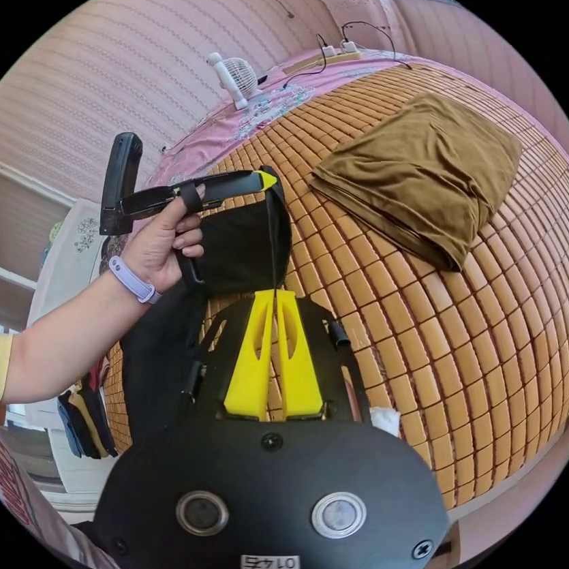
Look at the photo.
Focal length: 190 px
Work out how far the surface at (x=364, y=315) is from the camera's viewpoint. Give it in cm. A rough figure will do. The depth is 20 cm.
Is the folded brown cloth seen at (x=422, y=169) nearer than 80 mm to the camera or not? no
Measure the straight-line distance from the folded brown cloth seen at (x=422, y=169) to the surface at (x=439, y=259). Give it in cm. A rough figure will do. Roughly 12 cm in a straight line.
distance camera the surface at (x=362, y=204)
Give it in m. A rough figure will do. I'd estimate 0.23 m.
